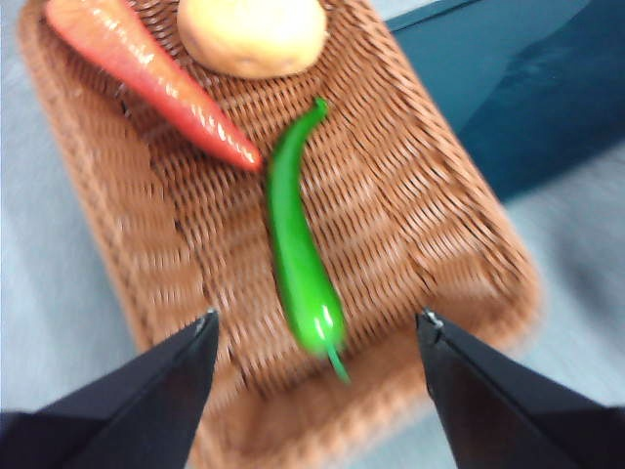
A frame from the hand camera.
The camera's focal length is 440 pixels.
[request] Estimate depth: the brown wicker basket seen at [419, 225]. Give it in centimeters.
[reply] Depth: 27.4 centimetres.
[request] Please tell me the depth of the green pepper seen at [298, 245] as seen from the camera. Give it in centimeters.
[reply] Somewhere near 24.6 centimetres.
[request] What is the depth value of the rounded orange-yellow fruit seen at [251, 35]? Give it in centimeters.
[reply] 25.9 centimetres or so.
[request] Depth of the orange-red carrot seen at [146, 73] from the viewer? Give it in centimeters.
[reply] Maybe 25.1 centimetres.
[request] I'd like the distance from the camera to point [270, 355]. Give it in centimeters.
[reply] Depth: 25.7 centimetres.
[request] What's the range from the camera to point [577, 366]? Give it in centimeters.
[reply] About 28.4 centimetres.
